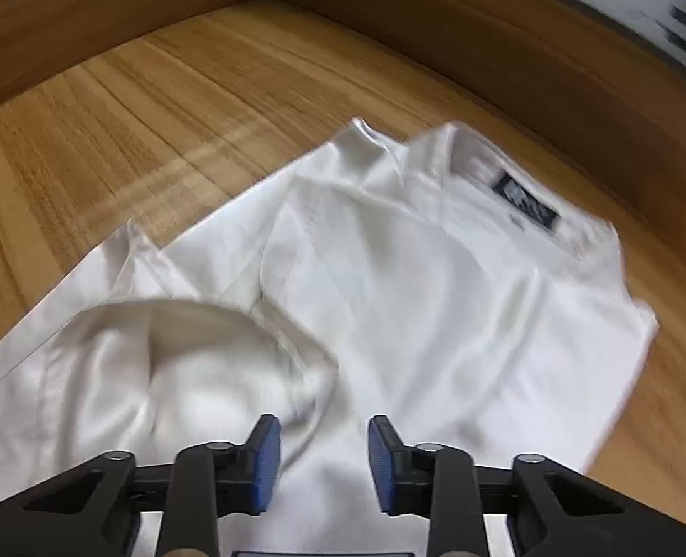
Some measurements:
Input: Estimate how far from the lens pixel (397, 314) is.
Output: ~22.0 cm
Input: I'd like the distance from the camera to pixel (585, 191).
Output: ~29.1 cm
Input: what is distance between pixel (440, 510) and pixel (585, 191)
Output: ~29.0 cm
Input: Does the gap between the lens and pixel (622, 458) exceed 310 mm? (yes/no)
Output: no
